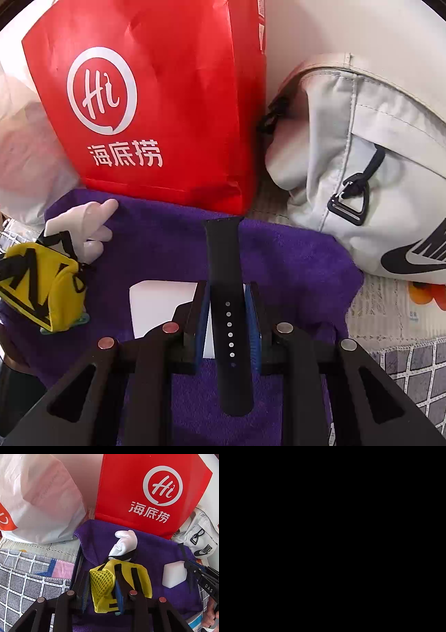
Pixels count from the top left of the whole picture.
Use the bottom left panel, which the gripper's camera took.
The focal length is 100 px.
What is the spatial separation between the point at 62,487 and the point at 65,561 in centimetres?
13.5

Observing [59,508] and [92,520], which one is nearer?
[59,508]

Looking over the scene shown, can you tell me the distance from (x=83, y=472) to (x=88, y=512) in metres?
0.116

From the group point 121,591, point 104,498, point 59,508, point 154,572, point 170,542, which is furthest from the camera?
point 170,542

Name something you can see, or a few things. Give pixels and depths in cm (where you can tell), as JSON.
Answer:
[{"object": "white block", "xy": [174, 574], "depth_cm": 18.2}, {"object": "purple towel", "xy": [163, 553], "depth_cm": 24.3}, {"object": "grey checked cloth", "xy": [14, 582]}, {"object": "white plastic bag", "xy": [30, 493], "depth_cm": 7.3}, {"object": "yellow plush toy", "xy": [102, 584], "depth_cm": 10.4}, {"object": "red paper bag", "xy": [142, 477], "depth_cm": 13.2}]

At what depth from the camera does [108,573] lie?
0.356 feet

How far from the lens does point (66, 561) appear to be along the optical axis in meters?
0.179

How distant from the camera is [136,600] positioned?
6.5 cm

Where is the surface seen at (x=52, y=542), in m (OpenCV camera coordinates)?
(-0.116, -0.003, 0.180)

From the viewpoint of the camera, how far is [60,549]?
7.46 inches

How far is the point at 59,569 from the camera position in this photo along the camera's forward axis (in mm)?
165

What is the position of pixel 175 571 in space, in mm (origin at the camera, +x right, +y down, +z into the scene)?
(151, 60, 183)

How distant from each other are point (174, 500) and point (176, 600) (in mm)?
231

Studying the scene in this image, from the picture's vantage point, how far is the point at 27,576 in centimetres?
13.5

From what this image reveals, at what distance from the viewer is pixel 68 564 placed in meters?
0.177

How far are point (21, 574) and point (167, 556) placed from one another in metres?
0.355

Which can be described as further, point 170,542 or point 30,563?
point 170,542

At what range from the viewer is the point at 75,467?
0.189 metres
